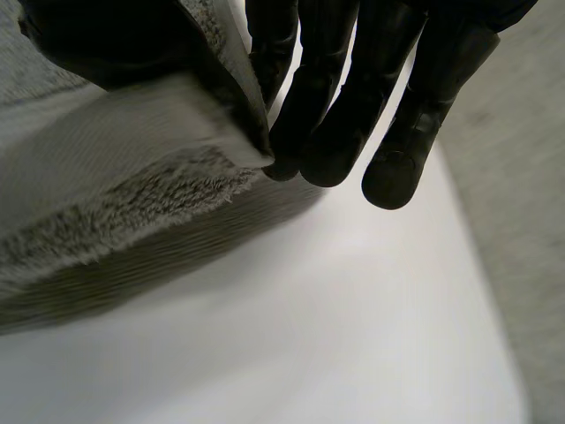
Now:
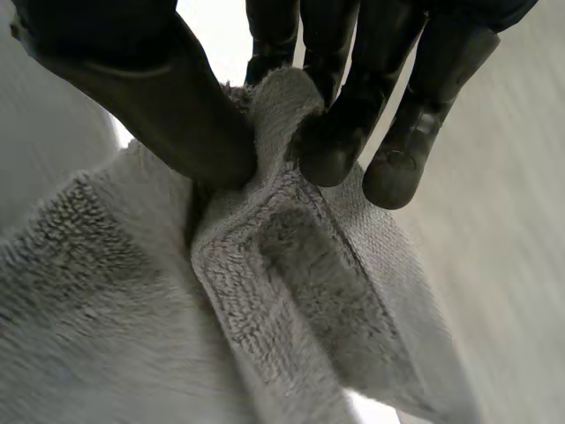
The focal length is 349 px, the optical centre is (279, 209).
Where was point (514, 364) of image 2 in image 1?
out of view
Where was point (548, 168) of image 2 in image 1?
out of view
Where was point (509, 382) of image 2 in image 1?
out of view
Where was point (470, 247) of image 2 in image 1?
out of view
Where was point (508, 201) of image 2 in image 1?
out of view
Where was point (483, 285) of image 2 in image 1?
out of view
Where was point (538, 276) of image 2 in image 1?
out of view
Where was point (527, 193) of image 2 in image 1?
out of view
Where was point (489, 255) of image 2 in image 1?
out of view
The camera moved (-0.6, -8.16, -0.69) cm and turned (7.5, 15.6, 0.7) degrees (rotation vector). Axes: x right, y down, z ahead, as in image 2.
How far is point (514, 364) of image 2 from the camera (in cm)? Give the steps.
Match in image 1: out of view, so can't triangulate
Estimated depth ~ 48.8 cm
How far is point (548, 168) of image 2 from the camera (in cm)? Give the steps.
Match in image 1: out of view, so can't triangulate
Estimated depth ~ 46.9 cm
